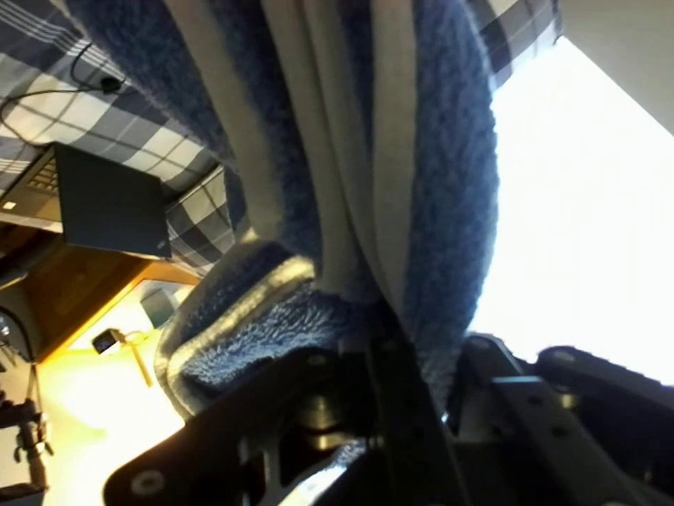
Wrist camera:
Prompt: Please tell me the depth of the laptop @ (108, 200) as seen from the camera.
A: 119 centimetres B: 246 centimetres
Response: A

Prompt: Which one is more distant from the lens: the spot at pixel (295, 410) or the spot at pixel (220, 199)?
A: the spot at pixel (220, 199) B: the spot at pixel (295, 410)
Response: A

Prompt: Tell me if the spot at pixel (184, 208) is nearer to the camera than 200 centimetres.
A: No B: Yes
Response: B

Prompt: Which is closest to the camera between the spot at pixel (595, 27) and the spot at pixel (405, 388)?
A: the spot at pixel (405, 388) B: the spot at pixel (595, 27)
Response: A

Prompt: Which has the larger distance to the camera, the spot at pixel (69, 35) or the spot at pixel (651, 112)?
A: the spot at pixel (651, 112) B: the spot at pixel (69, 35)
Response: A

